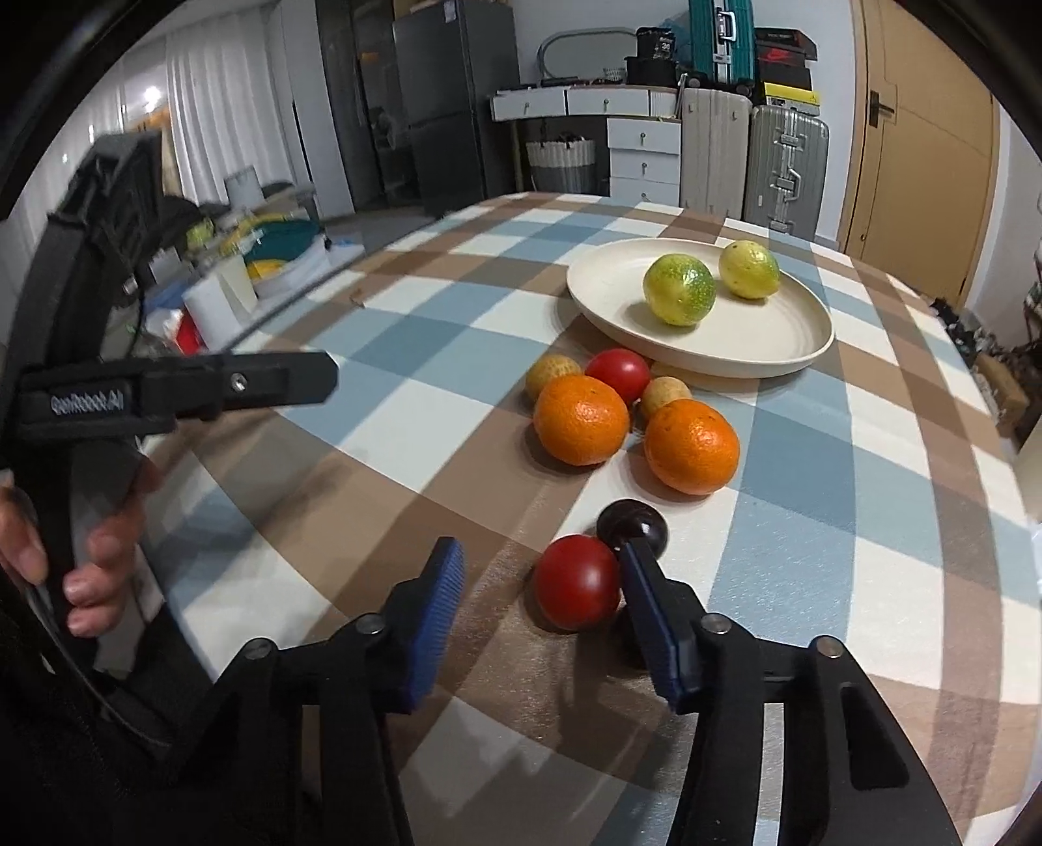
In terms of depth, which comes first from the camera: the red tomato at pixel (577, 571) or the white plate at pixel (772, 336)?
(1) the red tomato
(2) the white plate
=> (1)
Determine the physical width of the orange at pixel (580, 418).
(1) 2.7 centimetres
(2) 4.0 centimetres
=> (2)
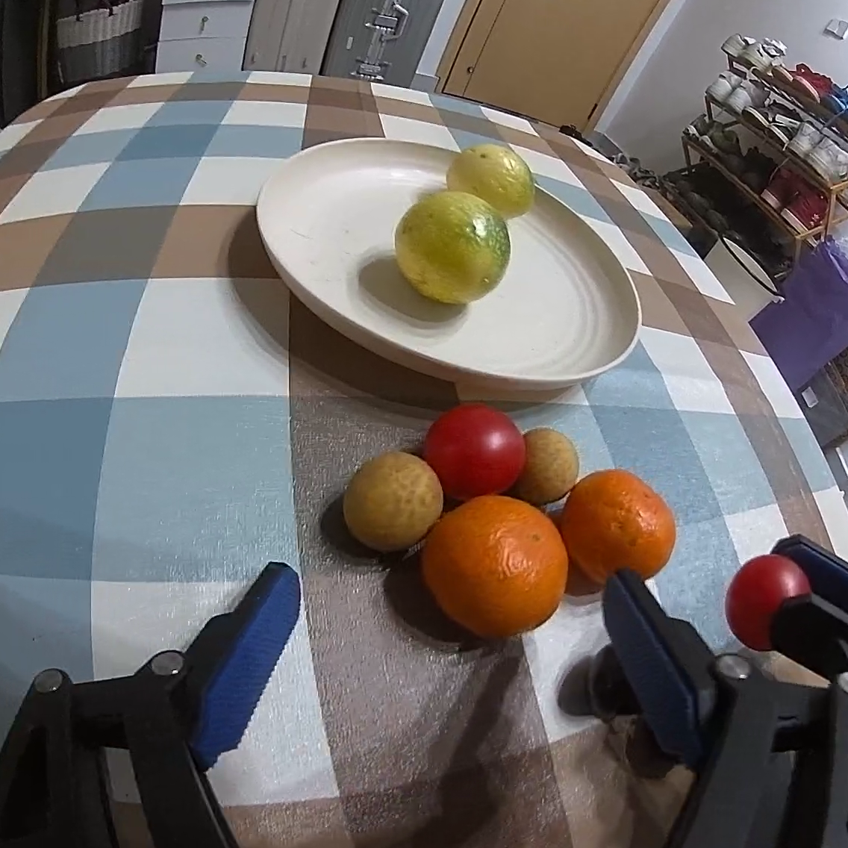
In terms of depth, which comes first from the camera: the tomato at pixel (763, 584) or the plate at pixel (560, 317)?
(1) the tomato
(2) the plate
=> (1)
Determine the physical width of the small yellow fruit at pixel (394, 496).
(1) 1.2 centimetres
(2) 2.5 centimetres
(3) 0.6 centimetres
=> (2)
